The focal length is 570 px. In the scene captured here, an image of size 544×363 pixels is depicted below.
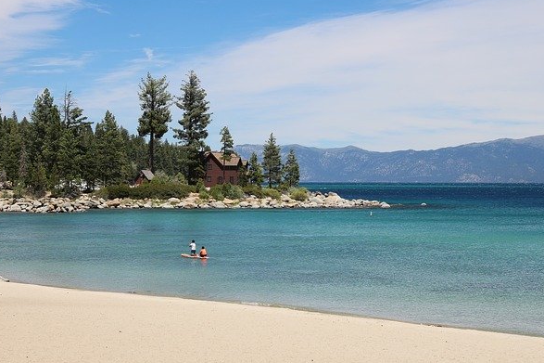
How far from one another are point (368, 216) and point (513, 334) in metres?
57.8

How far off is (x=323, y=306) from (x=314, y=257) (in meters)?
14.6

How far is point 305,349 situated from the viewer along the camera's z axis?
46.3 feet

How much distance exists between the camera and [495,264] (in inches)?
1302

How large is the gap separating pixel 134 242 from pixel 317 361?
32.0 metres

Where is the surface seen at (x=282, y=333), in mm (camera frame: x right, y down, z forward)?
(278, 4145, 15632)

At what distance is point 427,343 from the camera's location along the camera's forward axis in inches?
585

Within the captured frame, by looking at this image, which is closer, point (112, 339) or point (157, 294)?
point (112, 339)

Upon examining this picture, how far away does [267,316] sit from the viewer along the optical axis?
17991mm

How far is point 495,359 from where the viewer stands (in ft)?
44.7

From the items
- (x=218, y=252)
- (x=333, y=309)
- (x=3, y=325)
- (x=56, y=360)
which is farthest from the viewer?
(x=218, y=252)

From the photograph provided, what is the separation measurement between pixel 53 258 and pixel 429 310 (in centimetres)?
2334

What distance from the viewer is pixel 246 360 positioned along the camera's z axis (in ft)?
42.8

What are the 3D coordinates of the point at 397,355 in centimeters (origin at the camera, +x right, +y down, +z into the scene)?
(300, 415, 1374)

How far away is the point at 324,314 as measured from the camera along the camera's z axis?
19.0m

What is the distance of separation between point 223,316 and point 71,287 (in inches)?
405

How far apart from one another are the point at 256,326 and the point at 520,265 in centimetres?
2167

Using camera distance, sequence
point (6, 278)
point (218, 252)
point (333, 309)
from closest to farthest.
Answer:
point (333, 309) → point (6, 278) → point (218, 252)

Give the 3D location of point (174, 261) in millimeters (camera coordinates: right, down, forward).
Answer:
(-5736, 4701, 33739)

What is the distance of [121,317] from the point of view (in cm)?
1707

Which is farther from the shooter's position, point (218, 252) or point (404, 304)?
point (218, 252)

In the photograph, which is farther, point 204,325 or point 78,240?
point 78,240

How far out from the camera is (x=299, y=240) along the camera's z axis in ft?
149
